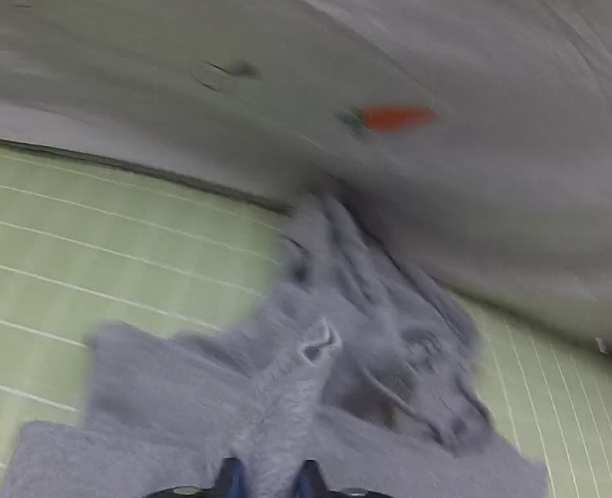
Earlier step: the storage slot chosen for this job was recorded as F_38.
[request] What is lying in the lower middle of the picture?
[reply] It is a crumpled piece of grey fabric that looks like clothing.
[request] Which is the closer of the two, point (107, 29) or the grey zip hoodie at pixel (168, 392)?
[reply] The grey zip hoodie at pixel (168, 392).
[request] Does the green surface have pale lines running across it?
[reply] Yes, it does.
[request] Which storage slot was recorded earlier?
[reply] Slot F_38.
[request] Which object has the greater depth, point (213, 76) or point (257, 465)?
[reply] Point (213, 76).
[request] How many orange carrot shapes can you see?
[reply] There is one orange carrot shape.
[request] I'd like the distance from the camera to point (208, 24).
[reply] 329 millimetres.
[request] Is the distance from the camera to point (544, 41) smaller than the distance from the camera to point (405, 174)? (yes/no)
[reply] Yes.
